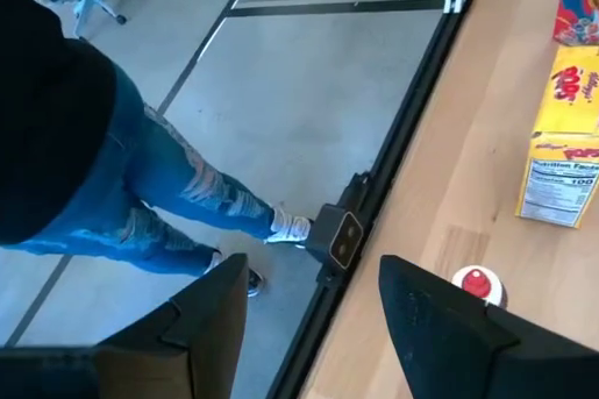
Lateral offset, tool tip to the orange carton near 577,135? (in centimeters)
right: 15.4
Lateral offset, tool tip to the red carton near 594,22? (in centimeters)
right: 26.2
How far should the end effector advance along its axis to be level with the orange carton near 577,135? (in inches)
4.5
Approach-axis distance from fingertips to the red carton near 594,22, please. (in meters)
0.268
